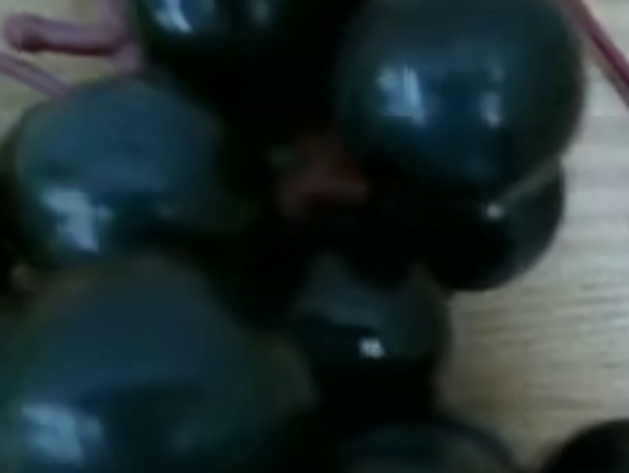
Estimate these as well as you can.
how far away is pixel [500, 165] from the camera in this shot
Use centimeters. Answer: about 7.9 cm
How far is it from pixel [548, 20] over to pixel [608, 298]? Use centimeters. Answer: about 5.0 cm
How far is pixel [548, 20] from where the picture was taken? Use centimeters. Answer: about 7.8 cm
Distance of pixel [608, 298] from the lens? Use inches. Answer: about 4.6 in
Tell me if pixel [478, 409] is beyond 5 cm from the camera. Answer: yes
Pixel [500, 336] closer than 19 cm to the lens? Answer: yes
